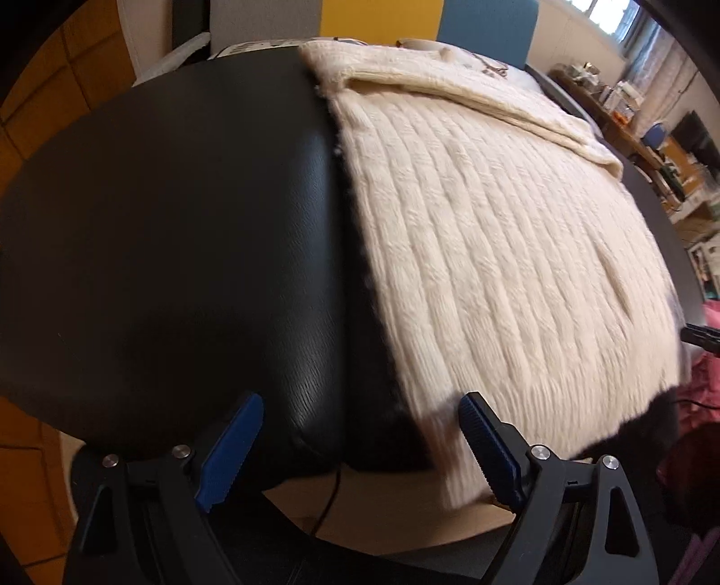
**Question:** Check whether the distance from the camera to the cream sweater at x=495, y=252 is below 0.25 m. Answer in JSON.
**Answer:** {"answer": true}

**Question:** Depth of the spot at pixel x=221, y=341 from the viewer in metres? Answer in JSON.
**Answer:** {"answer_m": 0.127}

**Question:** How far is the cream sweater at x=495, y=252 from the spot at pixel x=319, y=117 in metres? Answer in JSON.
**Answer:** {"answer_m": 0.179}

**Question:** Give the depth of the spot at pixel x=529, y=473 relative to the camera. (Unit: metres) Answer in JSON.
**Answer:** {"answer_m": 0.061}

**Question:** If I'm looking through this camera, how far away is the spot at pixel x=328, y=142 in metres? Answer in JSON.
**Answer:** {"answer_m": 0.184}

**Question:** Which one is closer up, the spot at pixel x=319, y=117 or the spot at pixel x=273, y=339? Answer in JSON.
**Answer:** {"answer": "spot at pixel x=273, y=339"}

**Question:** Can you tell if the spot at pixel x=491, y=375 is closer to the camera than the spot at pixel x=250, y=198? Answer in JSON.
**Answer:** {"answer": true}

